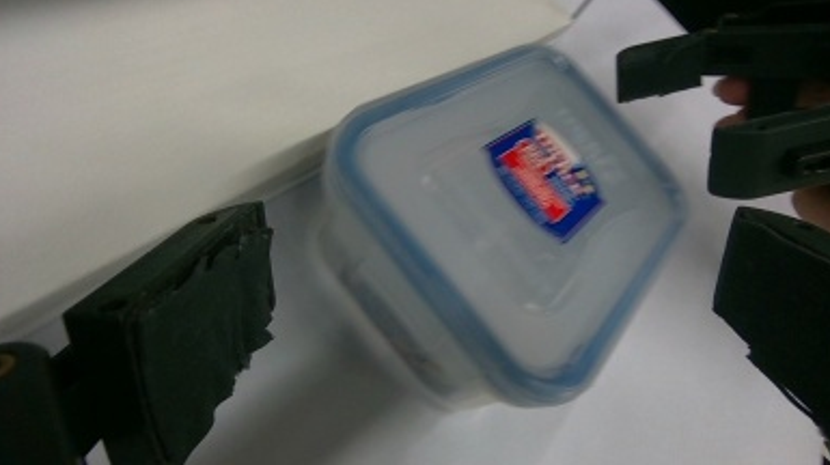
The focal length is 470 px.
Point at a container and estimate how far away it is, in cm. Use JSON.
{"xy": [505, 212], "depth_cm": 13.0}
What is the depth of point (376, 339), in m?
0.149
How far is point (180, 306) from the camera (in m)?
0.062
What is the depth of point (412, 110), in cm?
13.4
